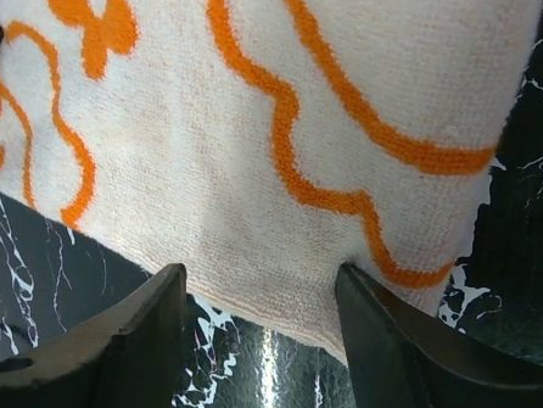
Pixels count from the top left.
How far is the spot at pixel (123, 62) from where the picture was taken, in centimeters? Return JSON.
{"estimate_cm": 16}

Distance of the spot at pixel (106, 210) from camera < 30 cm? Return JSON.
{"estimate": true}

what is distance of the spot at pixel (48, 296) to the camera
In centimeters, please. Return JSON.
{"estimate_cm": 28}

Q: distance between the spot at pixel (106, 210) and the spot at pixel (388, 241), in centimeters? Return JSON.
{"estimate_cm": 11}

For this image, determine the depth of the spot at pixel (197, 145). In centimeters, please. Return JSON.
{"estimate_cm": 15}

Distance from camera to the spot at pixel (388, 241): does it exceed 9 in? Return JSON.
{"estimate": false}

